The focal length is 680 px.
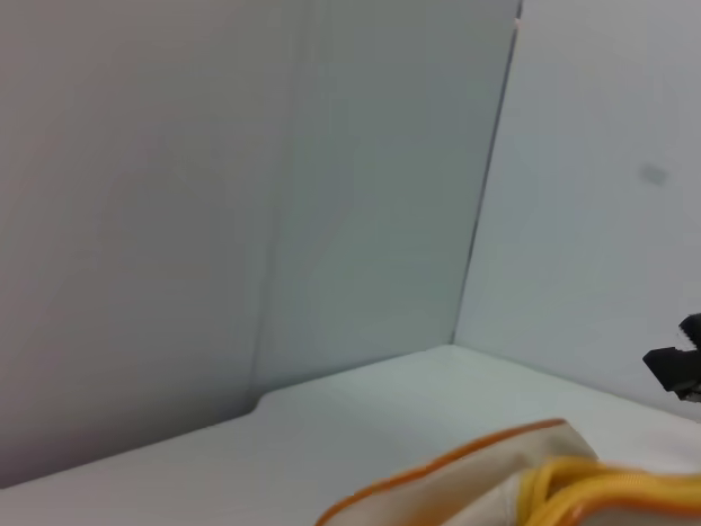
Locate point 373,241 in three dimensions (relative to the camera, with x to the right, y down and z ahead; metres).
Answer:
(0.026, -0.024, 0.764)

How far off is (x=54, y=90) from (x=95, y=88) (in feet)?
0.094

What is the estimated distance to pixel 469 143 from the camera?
0.898 metres

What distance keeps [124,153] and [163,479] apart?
22.5 centimetres

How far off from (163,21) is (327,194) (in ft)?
0.796

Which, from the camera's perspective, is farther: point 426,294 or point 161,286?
point 426,294

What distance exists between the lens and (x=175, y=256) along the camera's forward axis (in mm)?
536

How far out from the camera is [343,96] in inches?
26.24

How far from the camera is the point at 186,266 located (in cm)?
54.8

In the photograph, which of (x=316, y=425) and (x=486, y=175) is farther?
(x=486, y=175)

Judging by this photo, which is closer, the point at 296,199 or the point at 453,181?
the point at 296,199

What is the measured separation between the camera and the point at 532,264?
3.017 ft

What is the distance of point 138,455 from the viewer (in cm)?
49.0

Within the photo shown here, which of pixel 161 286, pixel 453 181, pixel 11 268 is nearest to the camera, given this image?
pixel 11 268

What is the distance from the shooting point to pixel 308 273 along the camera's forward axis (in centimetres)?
67.8

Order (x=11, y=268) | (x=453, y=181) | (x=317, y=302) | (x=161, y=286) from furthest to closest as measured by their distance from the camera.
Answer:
(x=453, y=181)
(x=317, y=302)
(x=161, y=286)
(x=11, y=268)

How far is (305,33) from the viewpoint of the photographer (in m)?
0.607

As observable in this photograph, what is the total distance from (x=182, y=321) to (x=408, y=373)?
1.057ft

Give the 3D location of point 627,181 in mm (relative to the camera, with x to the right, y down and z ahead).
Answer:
(339, -100, 852)

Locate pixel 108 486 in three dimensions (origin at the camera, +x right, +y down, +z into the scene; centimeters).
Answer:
(-15.5, 14.3, 44.3)

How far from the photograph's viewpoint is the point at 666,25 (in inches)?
32.48

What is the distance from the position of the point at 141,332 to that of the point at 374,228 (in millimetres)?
313

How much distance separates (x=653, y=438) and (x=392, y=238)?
1.130 ft
